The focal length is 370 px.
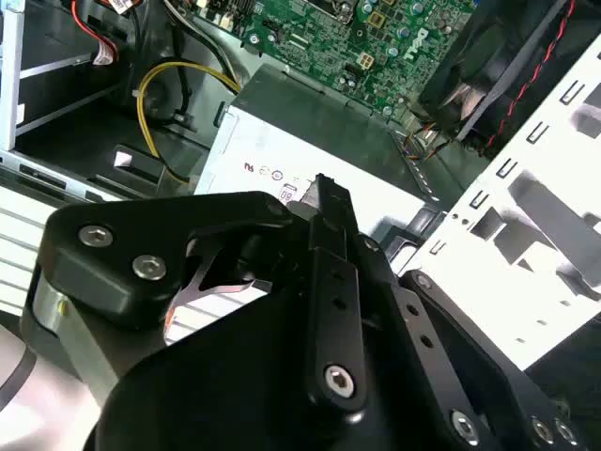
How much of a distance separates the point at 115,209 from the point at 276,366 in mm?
52

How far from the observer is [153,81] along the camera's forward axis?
34.2 centimetres

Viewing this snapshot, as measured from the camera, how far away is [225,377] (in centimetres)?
6.6

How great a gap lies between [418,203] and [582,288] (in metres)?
0.331

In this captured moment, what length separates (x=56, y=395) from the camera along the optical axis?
410mm

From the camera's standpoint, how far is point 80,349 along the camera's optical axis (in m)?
0.074

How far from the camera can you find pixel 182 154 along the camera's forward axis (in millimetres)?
339

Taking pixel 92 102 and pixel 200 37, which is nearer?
pixel 200 37

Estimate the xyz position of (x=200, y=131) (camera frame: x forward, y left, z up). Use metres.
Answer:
(0.366, 0.097, 0.090)

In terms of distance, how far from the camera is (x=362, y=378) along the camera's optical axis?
0.068 m

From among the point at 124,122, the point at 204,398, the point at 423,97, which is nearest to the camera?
the point at 204,398

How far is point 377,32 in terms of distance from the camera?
30.4 centimetres

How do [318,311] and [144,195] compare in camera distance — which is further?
[144,195]

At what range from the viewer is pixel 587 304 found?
0.469m

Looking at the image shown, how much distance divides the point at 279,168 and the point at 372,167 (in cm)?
5.8

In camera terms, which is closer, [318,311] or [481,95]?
[318,311]

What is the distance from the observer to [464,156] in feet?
0.816

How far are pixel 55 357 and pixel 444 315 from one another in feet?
0.333

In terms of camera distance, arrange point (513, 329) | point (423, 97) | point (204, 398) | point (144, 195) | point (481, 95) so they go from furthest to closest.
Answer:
point (513, 329), point (423, 97), point (144, 195), point (481, 95), point (204, 398)

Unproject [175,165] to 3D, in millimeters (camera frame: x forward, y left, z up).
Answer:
(313, 105, 48)

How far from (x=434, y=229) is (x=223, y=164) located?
0.132 metres

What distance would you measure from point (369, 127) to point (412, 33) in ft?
0.270

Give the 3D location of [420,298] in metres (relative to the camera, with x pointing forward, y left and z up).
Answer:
(0.114, -0.037, -0.023)
